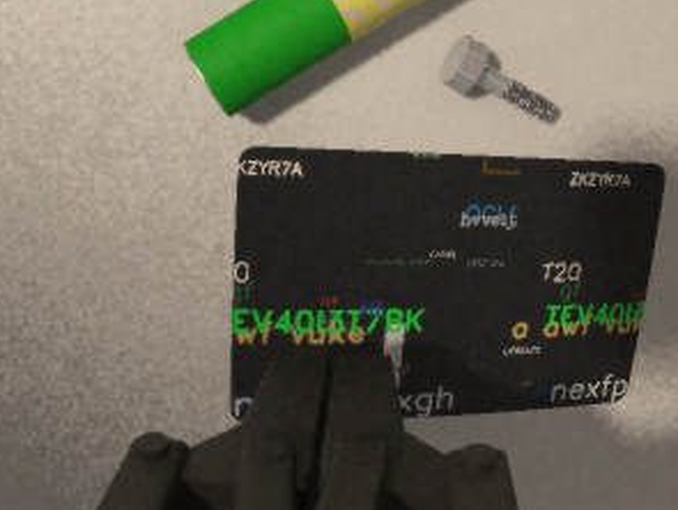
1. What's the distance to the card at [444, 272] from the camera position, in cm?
It's 15.0 centimeters away.
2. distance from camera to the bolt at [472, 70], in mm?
It's about 129 millimeters away.
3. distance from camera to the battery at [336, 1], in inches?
4.6 inches, roughly.
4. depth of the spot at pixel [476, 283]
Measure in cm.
15.2 centimeters.
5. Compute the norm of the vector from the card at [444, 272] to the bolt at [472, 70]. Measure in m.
Roughly 0.040 meters.
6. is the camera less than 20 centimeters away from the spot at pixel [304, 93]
Yes.
